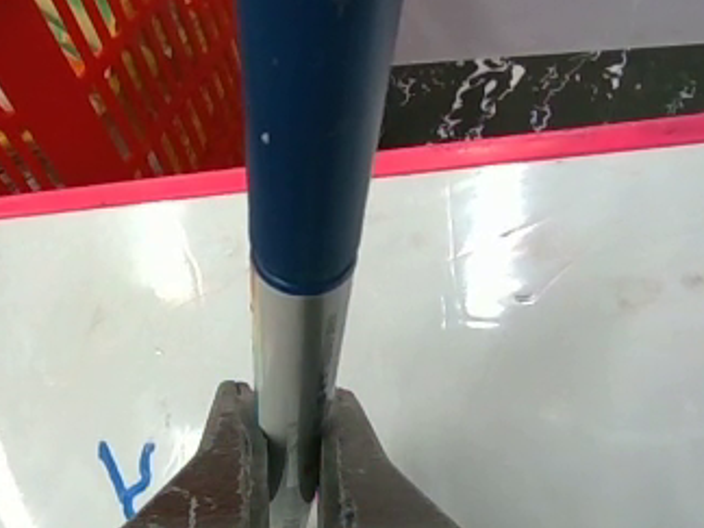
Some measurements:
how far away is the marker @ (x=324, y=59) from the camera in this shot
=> Approximately 56 millimetres.
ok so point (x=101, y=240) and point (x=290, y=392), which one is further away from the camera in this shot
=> Point (x=101, y=240), by depth.
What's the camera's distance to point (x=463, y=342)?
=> Point (x=463, y=342) sits about 179 millimetres away.
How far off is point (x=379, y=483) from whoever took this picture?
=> 100 millimetres or so.
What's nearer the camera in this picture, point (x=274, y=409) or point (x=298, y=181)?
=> Point (x=298, y=181) is nearer.
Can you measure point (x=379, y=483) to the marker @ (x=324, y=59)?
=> It's about 60 millimetres.
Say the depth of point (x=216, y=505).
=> It's about 93 millimetres away.
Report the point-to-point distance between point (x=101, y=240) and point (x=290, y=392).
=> Roughly 119 millimetres in a straight line.
